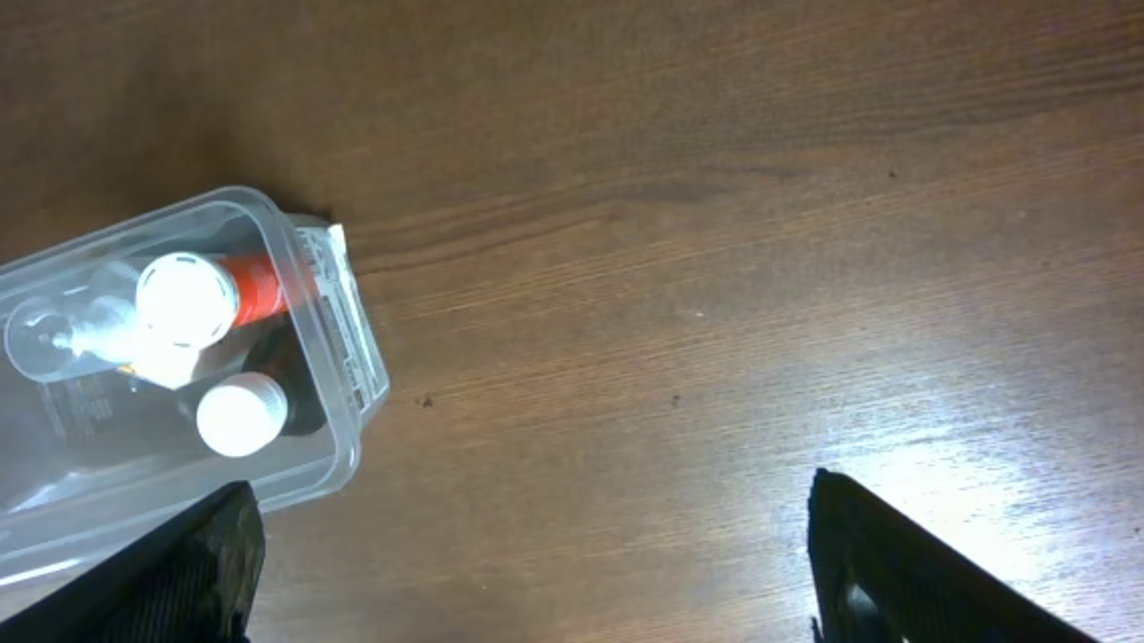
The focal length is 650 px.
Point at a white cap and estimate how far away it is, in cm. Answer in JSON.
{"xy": [244, 402], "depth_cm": 25.2}
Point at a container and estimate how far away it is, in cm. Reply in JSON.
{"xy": [35, 469], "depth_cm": 39.3}
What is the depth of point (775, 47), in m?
0.33
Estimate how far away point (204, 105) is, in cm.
36.1
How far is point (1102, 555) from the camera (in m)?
0.34
